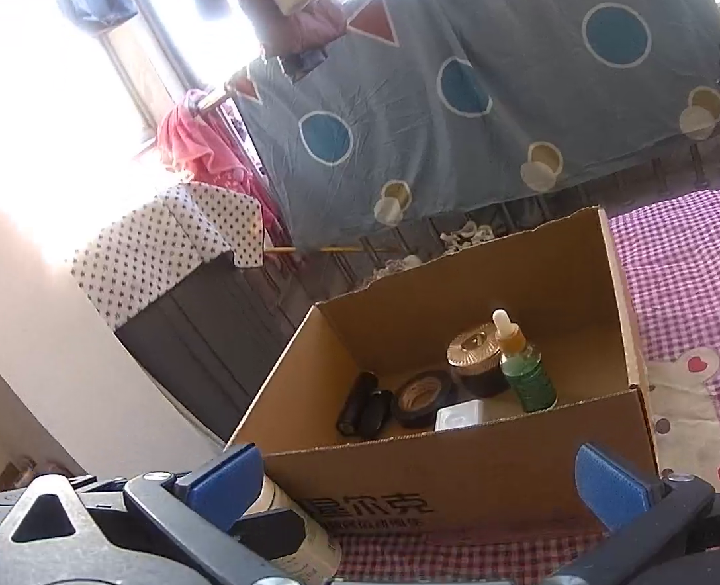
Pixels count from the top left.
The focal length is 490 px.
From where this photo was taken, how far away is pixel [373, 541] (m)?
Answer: 0.34
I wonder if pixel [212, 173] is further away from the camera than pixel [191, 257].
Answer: yes
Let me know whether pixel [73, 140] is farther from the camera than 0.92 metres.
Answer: yes
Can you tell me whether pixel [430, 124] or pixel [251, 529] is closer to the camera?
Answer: pixel [251, 529]
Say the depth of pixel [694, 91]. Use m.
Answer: 1.14
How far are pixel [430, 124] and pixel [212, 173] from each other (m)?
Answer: 0.86
